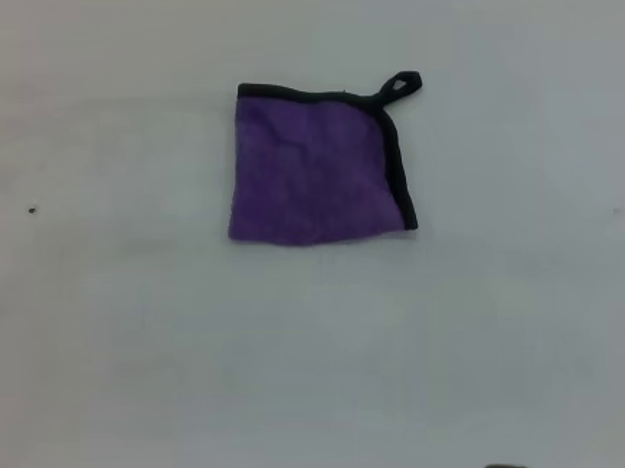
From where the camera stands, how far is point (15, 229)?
1.845 ft

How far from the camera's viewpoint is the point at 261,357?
51.2 cm

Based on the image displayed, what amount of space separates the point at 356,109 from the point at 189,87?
0.118 m

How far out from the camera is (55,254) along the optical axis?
1.811ft

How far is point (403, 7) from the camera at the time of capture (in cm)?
65.8

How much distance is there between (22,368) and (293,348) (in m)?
0.155

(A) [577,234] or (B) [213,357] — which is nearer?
(B) [213,357]

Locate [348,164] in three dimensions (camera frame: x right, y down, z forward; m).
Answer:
(0.023, -0.045, 0.570)

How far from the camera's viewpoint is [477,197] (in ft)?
1.863

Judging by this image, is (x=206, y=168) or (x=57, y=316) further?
(x=206, y=168)

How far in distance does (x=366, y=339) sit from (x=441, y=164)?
0.453 ft

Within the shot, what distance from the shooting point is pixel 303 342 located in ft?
1.693

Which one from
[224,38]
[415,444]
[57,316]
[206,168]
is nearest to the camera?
[415,444]

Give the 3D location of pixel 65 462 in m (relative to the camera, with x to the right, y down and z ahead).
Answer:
(-0.134, 0.125, 0.482)

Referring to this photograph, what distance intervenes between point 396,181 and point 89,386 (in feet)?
0.741

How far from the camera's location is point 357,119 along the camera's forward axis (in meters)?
0.587

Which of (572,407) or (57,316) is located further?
(57,316)

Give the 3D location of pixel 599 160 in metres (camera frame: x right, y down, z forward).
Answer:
(0.190, -0.049, 0.582)

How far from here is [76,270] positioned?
1.791ft

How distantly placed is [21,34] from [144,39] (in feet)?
0.286

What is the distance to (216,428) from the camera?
1.606ft

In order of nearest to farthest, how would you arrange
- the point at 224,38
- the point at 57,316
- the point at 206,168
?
the point at 57,316 < the point at 206,168 < the point at 224,38

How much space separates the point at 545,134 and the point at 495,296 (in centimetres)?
13.2
